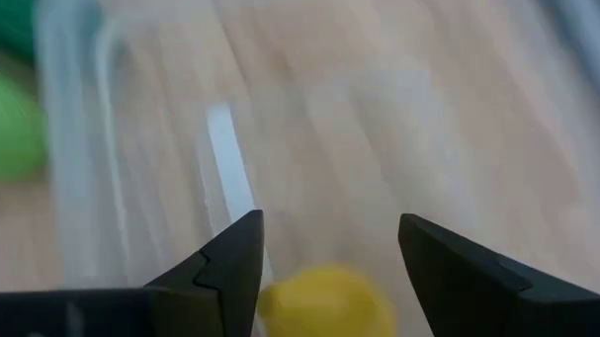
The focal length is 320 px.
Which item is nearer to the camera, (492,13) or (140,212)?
(140,212)

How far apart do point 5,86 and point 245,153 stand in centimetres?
9.7

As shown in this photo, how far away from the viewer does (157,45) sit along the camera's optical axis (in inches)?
6.66

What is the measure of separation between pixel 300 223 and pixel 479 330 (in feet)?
0.304

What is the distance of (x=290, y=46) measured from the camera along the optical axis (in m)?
0.174

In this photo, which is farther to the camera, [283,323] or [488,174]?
[488,174]

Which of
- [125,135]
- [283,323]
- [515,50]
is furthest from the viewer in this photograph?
[515,50]

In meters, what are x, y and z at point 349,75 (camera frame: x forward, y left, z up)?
(0.173, -0.026, 0.050)

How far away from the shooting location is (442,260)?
0.270ft

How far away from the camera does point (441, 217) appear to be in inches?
6.22

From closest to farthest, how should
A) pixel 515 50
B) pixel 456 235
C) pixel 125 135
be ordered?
pixel 456 235, pixel 125 135, pixel 515 50

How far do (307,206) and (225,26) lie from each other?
0.351 ft

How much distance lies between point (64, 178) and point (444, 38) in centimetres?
21.1

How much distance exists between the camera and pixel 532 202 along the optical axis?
0.163 meters

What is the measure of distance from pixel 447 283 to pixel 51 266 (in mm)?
160

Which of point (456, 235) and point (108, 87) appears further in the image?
point (108, 87)

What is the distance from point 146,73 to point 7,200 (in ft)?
0.284

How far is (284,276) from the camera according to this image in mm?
146

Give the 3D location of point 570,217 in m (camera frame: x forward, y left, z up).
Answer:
(0.162, -0.138, -0.025)

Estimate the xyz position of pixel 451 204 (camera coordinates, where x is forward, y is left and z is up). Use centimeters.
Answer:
(16.0, -7.6, -1.8)

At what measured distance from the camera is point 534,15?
0.621 feet

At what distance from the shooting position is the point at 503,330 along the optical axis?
62 mm

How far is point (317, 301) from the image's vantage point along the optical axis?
0.139 metres
